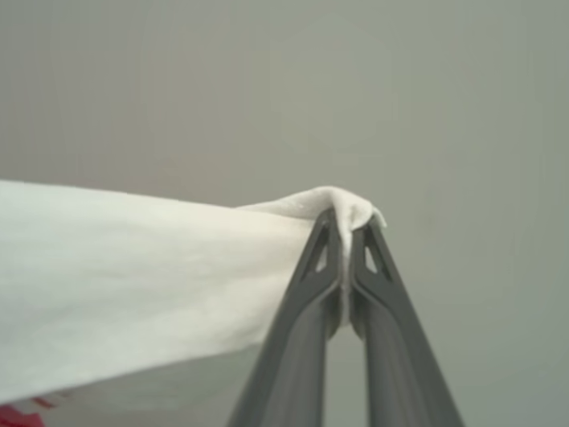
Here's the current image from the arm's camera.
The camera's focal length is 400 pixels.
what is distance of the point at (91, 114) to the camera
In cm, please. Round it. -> About 28 centimeters.
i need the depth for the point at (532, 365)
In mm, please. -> About 366 millimeters from the camera.
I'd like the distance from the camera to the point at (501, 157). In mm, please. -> Around 280 millimeters.
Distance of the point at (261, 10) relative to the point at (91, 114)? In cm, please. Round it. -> roughly 14 centimeters
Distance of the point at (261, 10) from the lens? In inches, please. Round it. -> Estimated at 10 inches.
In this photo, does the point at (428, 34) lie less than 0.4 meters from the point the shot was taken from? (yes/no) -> yes
